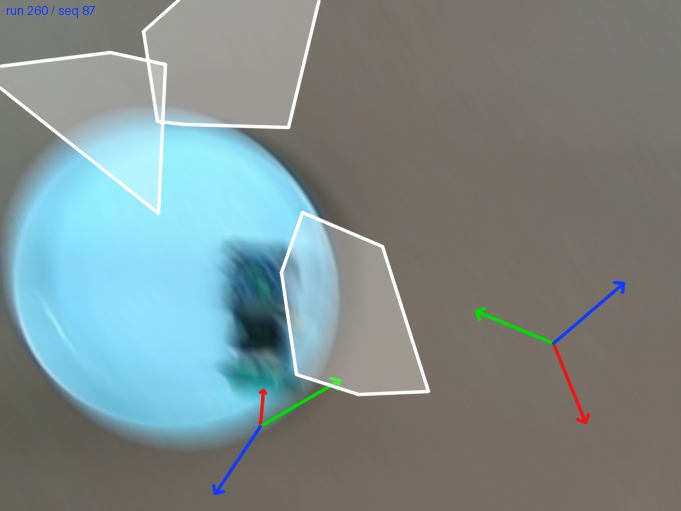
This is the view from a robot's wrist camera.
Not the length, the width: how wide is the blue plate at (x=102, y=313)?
Roughly 18.5 cm
